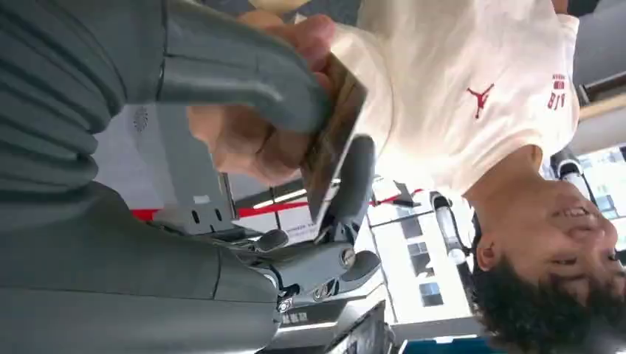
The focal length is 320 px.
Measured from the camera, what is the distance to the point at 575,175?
1539mm

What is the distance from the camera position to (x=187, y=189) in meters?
1.111
